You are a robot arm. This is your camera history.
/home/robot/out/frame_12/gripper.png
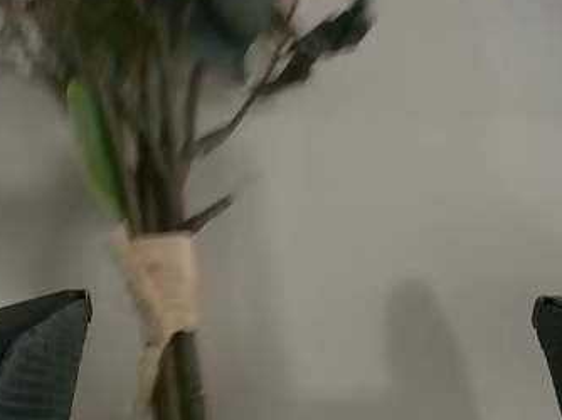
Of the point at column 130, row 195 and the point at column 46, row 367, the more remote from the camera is the point at column 130, row 195.
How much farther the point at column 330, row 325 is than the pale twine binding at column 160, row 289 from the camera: 4 centimeters.
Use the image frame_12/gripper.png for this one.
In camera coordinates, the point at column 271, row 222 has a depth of 17 centimeters.
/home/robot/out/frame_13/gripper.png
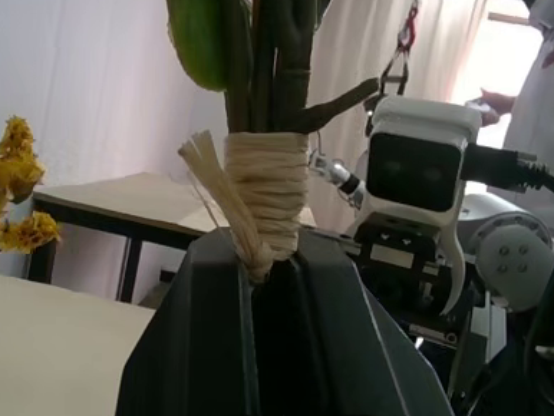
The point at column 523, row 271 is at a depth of 34 centimeters.
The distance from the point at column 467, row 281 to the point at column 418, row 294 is 5 centimeters.
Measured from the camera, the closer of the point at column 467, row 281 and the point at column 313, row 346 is the point at column 313, row 346.
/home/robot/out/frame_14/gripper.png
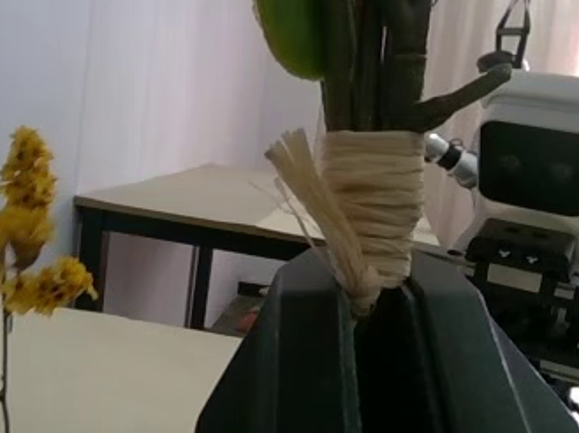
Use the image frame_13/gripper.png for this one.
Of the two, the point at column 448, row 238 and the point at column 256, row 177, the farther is the point at column 448, row 238.
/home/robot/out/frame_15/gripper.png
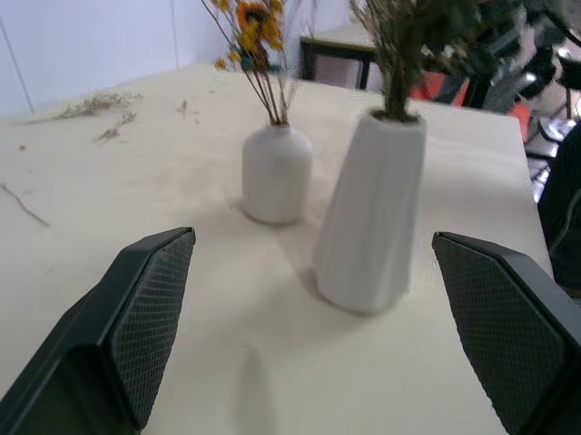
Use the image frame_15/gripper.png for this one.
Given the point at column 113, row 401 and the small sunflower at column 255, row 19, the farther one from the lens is the small sunflower at column 255, row 19.
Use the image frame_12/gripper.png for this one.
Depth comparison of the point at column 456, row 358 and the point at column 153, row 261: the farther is the point at column 456, row 358.
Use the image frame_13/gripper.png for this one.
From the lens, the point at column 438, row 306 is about 27 centimeters away.
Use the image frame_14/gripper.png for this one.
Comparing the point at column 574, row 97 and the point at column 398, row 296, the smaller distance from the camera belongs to the point at column 398, row 296.
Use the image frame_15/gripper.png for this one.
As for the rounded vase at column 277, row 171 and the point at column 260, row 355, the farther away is the rounded vase at column 277, row 171.
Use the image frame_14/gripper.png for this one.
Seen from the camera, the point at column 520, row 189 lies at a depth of 25 centimeters.
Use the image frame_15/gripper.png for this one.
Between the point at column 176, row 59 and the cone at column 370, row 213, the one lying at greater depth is the point at column 176, row 59.
